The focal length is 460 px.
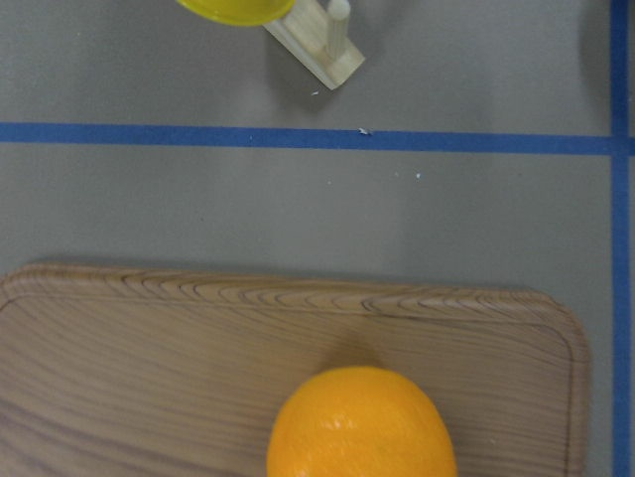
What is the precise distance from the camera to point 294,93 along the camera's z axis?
0.780 feet

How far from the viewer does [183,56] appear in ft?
0.773

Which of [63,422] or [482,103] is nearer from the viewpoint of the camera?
[63,422]

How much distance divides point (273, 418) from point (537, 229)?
0.546 ft

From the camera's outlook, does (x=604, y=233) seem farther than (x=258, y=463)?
Yes

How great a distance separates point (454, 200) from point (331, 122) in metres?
0.076

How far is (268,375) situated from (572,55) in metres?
0.229

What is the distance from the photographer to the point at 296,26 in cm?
21.1

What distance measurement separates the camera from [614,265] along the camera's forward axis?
0.801 ft

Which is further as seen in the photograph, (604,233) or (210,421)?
(604,233)

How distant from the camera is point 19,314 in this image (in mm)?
218

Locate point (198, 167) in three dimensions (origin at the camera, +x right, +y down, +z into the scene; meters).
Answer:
(-0.061, -0.037, 0.236)

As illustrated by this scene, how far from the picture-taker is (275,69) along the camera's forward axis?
237mm

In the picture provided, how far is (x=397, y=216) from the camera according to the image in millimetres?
240

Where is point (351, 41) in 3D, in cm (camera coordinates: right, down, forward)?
(1.8, -10.3, 23.9)

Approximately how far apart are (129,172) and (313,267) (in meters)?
0.106

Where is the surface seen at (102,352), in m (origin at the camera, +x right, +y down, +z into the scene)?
(-0.102, 0.053, 0.219)

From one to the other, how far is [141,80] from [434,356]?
202 millimetres

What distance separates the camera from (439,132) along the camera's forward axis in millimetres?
241

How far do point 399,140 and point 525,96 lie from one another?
0.071 metres

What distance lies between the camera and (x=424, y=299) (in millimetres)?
227
